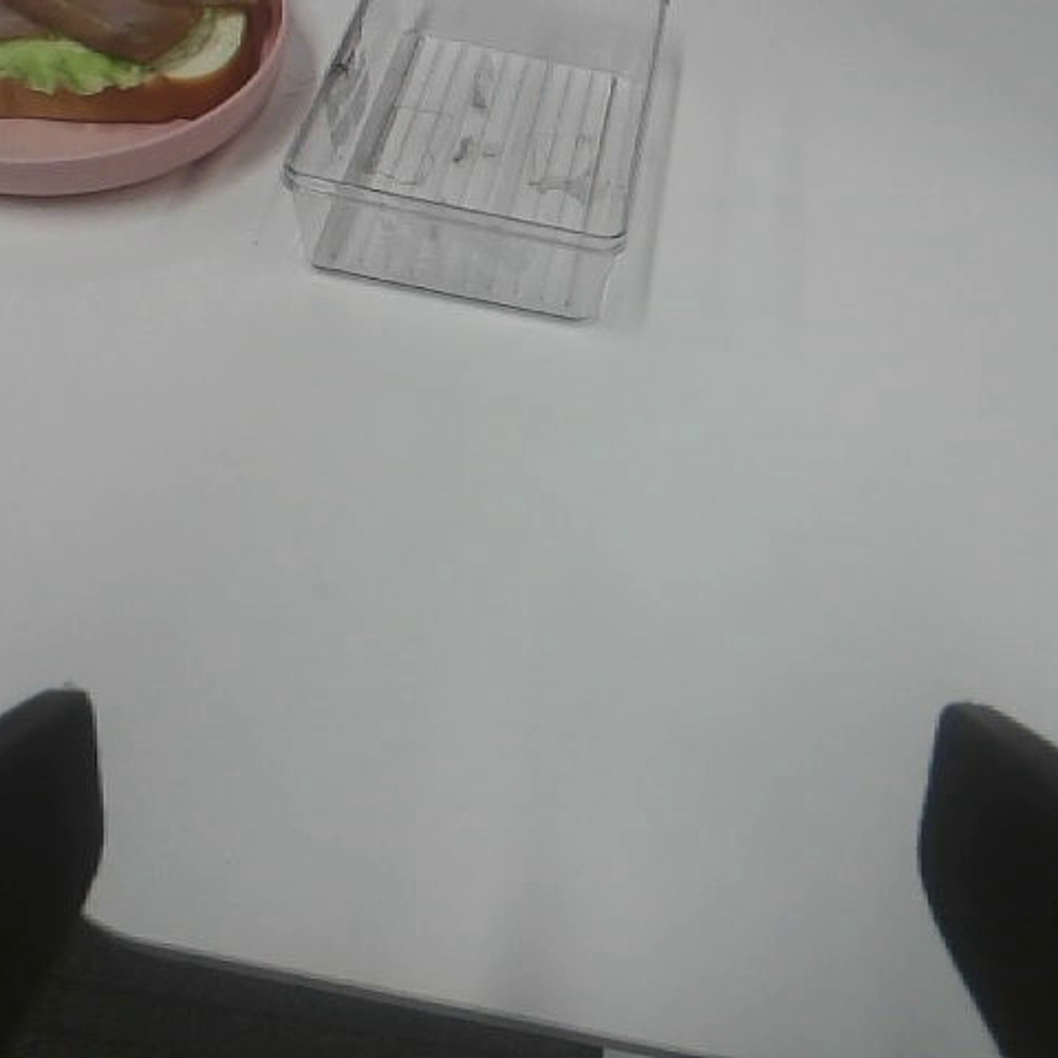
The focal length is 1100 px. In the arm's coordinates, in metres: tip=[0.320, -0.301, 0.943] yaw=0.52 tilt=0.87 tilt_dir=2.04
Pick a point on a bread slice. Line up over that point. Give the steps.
Bread slice: pixel (192, 87)
Where the gripper would land: (458, 972)
Error right in the image ~ -0.119 m
Error up in the image ~ 0.346 m
Image right, in the arm's axes = (cos(yaw), sin(yaw)) = (cos(0.52), sin(0.52)) = (0.868, 0.497)
Image up, in the arm's axes = (-sin(yaw), cos(yaw)) = (-0.497, 0.868)
Move = error right * image right + error up * image up = -0.119 * (0.868, 0.497) + 0.346 * (-0.497, 0.868) = (-0.275, 0.241) m
Goal = tip + move = (0.320, -0.301) + (-0.275, 0.241) = (0.045, -0.060) m
Length of the move = sqrt((-0.275)**2 + 0.241**2) = 0.366 m
Lined up before moving (within 0.02 m)? 0.366 >= 0.02, so no
